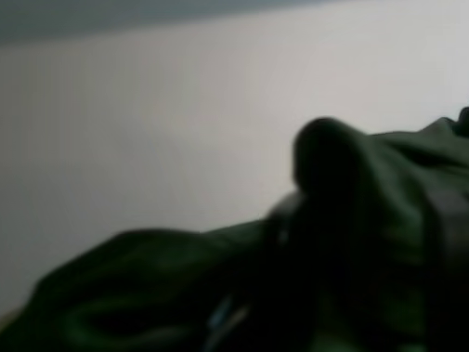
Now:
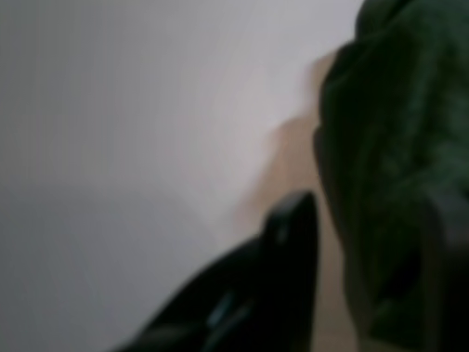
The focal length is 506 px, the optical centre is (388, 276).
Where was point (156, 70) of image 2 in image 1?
[232, 173]
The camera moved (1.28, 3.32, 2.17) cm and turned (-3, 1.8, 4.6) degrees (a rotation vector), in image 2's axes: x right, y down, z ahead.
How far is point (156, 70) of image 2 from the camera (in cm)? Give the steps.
In image 1: (232, 173)
Lens distortion: small
With the camera's turn undone = (232, 173) rotated by (3, -1.8, -4.6) degrees = (203, 158)
Parallax in y = 158 − 70 = 88 px
Pixels from centre = 158 − 276 = -118 px
Depth = (focal length × move down − pixels from centre × move ahead) ÷ parallax = (506 × 3.32 − (-118) × 2.17) ÷ 88 = (1679.92 − (-256.06)) ÷ 88 = 1935.98 ÷ 88 = 22.0 cm
